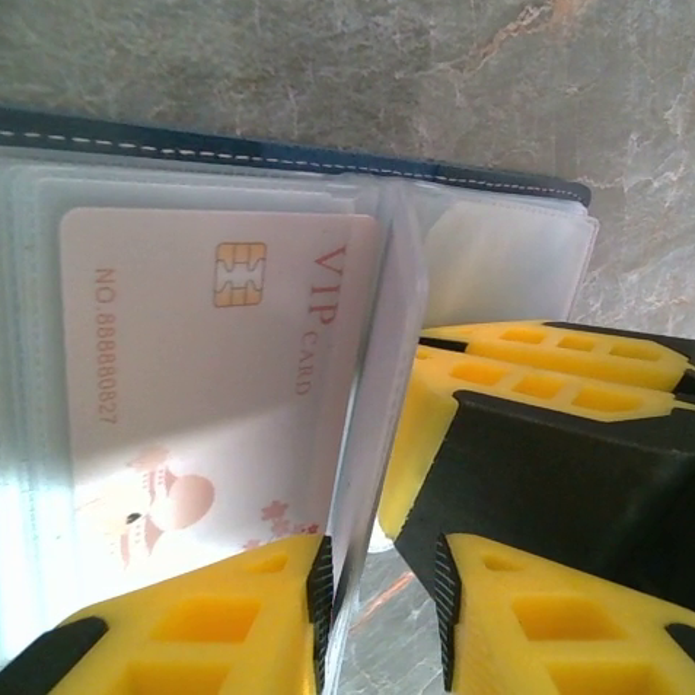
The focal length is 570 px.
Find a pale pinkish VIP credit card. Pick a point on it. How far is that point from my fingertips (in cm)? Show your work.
Where the fingertips would meet: at (383, 558), depth ≈ 9.4 cm
Pale pinkish VIP credit card: at (216, 324), depth ≈ 10.3 cm
Ahead = object depth − fingertip depth = 10.3 − 9.4 = 0.9 cm
Right of the fingertips ≈ -3.0 cm
Down from the fingertips ≈ -3.9 cm
Distance = √(ahead² + right² + down²) = √(0.9² + (-3.0)² + (-3.9)²) = 5.0 cm
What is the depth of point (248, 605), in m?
0.069
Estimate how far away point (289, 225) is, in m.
0.103
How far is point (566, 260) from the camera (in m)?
0.159
